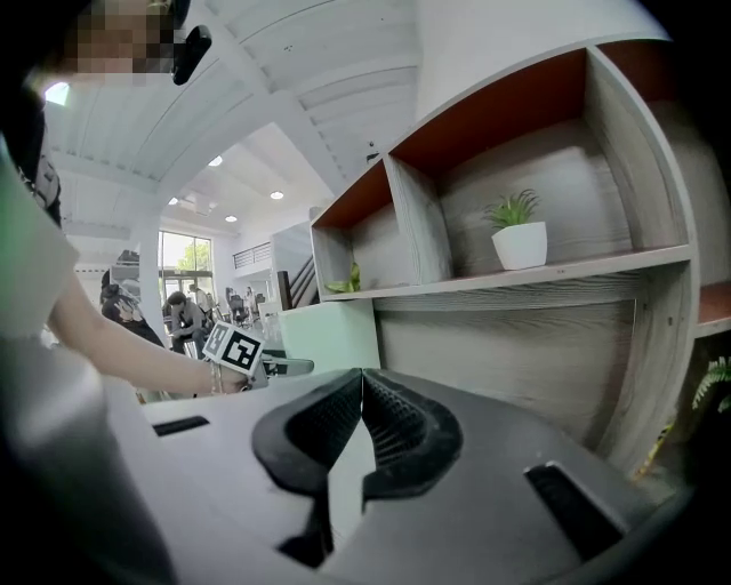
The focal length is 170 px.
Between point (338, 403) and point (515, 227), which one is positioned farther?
point (515, 227)

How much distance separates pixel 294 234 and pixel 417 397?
4.139m

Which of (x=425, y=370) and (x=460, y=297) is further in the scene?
(x=425, y=370)

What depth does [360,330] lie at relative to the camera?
1.400 feet

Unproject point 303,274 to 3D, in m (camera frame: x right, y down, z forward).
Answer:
(-1.392, -0.256, 3.745)

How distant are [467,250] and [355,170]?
2.735 meters

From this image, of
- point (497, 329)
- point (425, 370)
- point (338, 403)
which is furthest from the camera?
point (425, 370)

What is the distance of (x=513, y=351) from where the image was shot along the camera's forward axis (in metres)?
0.227

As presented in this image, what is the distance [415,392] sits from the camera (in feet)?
0.248

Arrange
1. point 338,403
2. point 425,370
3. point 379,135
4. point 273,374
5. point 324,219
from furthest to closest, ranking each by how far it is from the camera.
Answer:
1. point 379,135
2. point 324,219
3. point 425,370
4. point 273,374
5. point 338,403

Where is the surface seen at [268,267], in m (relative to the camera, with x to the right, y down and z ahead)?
(-3.114, -0.591, 5.147)

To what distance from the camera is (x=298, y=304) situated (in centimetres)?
340.0

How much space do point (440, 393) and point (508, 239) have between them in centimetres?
17.8

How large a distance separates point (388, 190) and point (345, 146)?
86.97 inches

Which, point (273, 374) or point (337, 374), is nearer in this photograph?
point (337, 374)

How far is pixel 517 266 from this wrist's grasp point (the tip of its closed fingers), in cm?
19.5

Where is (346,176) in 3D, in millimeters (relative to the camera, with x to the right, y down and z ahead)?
(-295, -1759, 2483)

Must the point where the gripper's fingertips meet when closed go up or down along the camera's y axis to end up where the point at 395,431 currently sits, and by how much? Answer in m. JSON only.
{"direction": "down", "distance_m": 0.022}

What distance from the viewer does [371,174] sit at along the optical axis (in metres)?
0.270

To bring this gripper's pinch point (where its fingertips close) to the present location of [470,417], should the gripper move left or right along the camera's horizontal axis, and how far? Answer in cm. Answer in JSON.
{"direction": "right", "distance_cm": 4.8}

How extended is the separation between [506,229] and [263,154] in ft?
14.423

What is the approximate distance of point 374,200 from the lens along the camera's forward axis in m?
0.373

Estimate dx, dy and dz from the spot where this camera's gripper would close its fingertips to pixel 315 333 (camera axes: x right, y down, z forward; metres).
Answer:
(-0.097, 0.046, 0.241)

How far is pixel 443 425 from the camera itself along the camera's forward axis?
5.0cm

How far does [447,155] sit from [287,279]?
3256 mm

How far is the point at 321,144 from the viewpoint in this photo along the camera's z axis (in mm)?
1679

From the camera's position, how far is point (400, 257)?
15.77 inches
